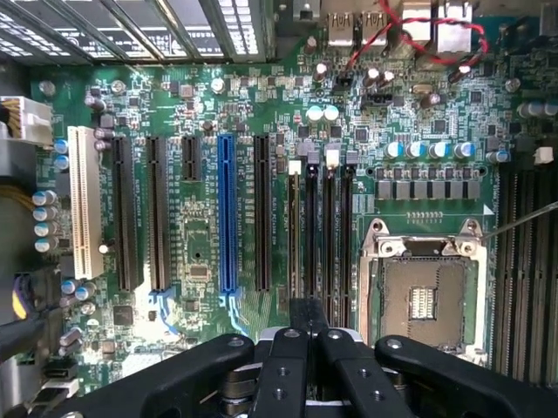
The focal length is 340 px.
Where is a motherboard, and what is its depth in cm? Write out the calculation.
Position in the image: (225, 192)
Opposite edges: (43, 223), (498, 191)
Size in pixels = √((498 − 43)² + (223 − 191)²) = 456 px
Physical size ≈ 27.2 cm
Depth = focal length × physical size / size in pixels = 340 × 27.2 / 456 = 20.3 cm
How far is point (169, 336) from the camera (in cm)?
21.3
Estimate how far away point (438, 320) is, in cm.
20.8
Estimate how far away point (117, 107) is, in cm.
20.3
